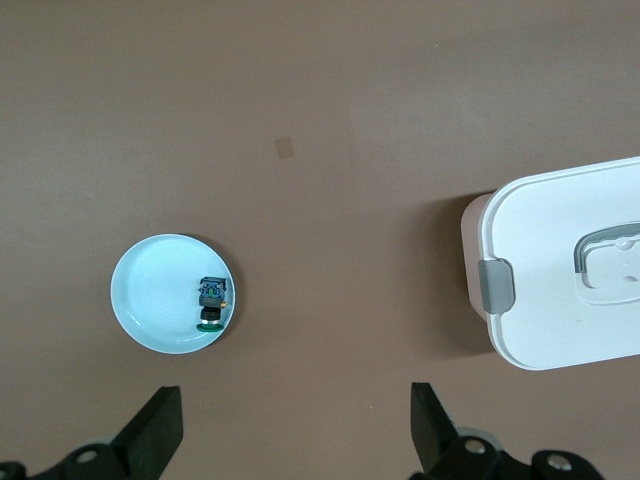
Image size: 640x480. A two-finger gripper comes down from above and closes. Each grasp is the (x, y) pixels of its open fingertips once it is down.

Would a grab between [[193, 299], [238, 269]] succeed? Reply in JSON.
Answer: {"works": true}

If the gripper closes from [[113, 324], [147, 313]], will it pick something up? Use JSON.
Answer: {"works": true}

